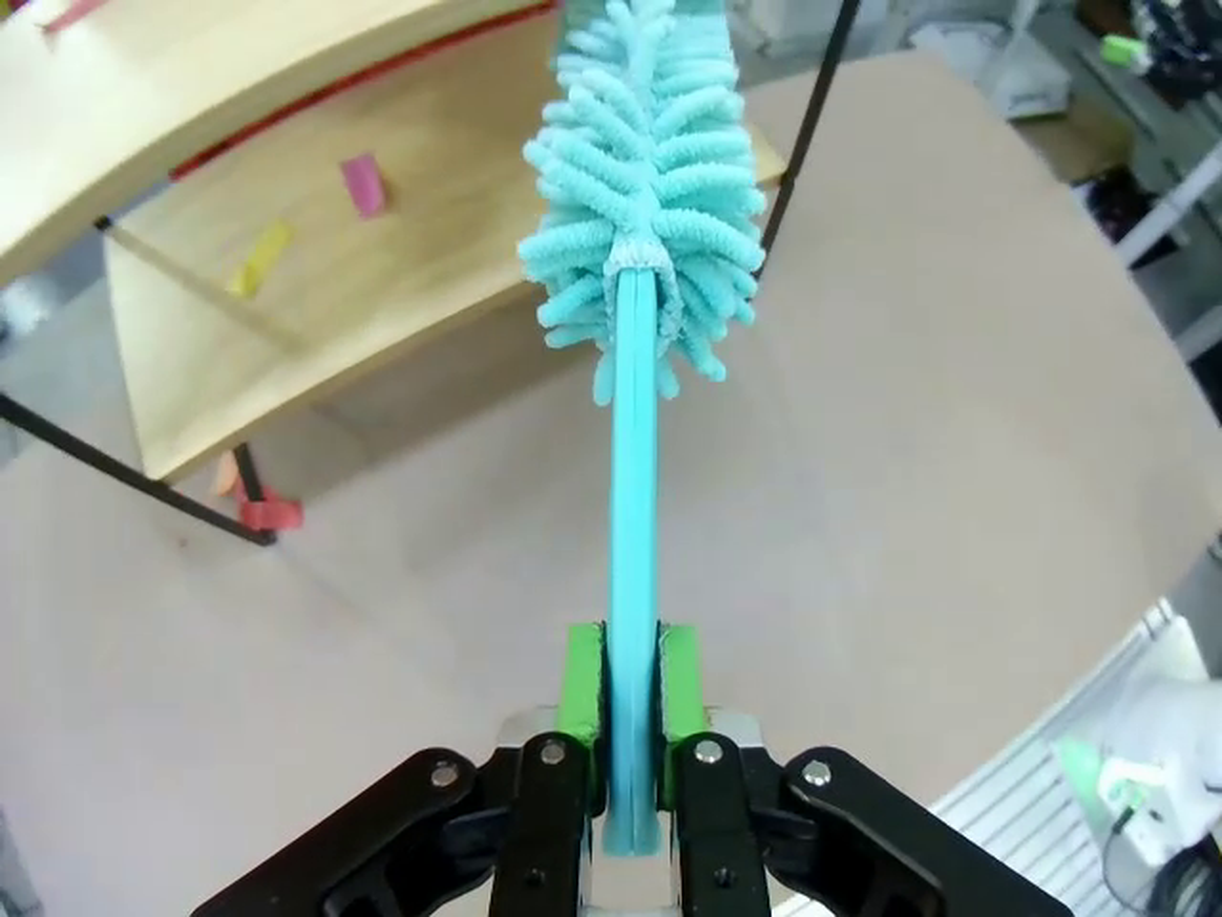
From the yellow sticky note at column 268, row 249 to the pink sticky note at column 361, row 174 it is 6.9 cm.
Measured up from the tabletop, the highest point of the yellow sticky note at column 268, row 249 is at 16.2 cm.
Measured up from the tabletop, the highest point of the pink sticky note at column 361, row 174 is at 16.4 cm.
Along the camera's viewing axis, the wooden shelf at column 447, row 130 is 36.9 cm out.
